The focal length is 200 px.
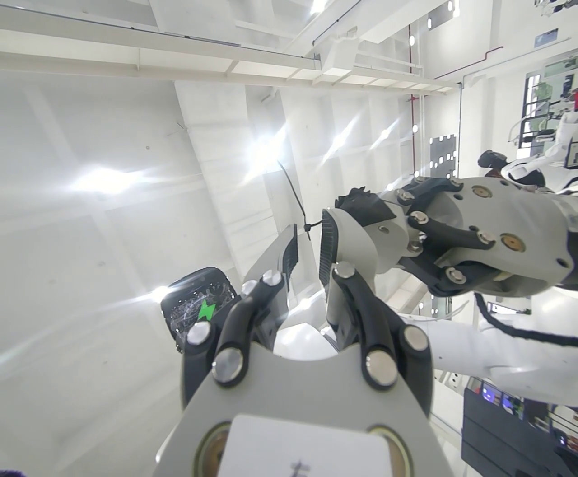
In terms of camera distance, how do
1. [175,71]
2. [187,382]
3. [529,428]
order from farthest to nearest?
[175,71]
[529,428]
[187,382]

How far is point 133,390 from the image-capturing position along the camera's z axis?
422.8 centimetres

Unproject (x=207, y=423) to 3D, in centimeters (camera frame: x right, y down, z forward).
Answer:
(-2.4, 4.9, 4.9)

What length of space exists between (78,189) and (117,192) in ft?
1.704

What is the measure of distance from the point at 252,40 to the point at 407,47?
591.2 cm

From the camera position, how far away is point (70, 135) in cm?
349.9

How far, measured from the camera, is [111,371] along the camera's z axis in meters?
4.029

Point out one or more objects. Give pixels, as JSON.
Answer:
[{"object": "strand", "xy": [297, 196]}]

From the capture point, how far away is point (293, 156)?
20.371 feet

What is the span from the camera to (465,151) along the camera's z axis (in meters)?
6.591

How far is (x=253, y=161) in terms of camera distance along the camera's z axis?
18.937ft

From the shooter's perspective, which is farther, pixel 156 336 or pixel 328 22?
pixel 328 22

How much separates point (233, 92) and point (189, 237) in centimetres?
382.4

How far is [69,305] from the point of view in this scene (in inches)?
140.96

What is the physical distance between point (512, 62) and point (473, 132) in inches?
69.41

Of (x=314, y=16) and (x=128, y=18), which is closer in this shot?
(x=128, y=18)

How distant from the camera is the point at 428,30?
6.693 meters

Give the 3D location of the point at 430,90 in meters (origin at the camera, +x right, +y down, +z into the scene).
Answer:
(4.330, -4.653, 7.042)
